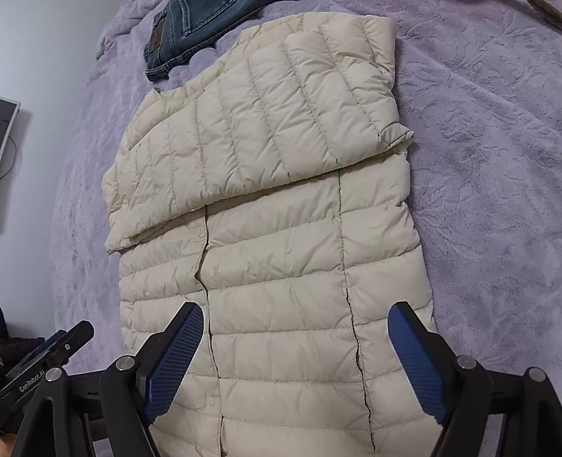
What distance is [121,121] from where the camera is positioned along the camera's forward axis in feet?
1.705

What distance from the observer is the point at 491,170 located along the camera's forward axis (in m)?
0.151

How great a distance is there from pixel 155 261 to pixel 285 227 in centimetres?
17.6

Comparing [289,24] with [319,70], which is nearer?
[319,70]

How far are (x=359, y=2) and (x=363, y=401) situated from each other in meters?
0.413

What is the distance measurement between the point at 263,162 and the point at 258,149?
0.49 inches

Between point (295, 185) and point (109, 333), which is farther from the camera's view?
point (109, 333)

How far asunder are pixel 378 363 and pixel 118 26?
117.4cm

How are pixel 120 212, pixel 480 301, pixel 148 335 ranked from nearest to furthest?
pixel 480 301
pixel 148 335
pixel 120 212

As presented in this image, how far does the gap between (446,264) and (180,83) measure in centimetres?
44.7

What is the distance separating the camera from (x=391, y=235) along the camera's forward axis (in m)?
0.169

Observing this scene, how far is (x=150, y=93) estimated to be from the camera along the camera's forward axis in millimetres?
360

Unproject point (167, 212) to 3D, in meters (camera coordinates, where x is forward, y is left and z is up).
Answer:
(0.272, 0.119, 0.017)

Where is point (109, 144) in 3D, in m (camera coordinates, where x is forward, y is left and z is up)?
(0.531, 0.400, 0.194)

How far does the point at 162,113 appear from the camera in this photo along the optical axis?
34.1 cm

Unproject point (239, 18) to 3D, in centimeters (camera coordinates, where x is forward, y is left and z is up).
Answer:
(33.1, 6.8, 32.3)

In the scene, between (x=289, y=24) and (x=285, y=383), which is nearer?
(x=285, y=383)

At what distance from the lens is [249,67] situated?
0.763 feet

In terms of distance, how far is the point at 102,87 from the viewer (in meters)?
0.710

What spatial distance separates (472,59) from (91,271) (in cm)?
69.1

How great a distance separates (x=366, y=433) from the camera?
0.149 m

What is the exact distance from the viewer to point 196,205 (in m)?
0.255

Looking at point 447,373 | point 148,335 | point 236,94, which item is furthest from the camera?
point 148,335
